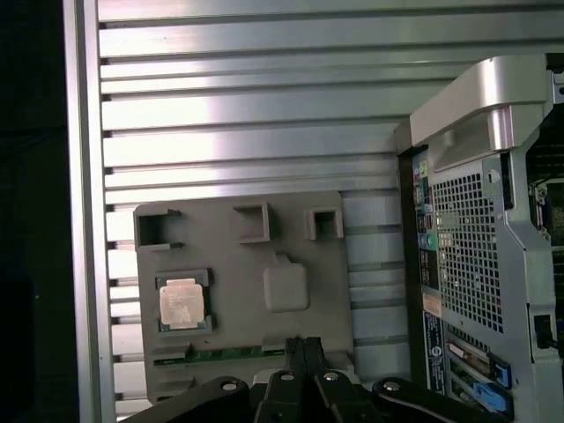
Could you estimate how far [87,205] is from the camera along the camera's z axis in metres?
0.369

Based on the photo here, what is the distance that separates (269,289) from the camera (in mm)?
227

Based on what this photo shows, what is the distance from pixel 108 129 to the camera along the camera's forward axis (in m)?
0.373

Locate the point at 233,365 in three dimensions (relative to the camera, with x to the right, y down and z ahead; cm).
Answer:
(-4.8, 15.1, 35.2)

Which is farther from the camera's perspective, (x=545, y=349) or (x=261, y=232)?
(x=261, y=232)

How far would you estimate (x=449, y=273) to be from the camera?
0.297 m

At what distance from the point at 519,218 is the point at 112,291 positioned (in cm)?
37.1

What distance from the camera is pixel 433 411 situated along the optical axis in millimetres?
96

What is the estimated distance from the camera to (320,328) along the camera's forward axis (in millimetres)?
365

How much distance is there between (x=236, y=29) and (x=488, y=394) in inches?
16.01

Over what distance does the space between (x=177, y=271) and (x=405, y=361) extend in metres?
0.259

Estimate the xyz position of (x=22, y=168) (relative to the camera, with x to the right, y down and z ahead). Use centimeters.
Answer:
(-88.3, -16.2, 117.9)

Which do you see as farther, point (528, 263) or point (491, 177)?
point (491, 177)

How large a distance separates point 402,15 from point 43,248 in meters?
1.275

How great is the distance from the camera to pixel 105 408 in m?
0.363

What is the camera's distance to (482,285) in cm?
25.3

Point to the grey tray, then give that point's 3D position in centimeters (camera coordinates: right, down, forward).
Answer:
(233, 292), at (-4.9, 7.9, 36.4)

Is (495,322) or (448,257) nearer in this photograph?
(495,322)
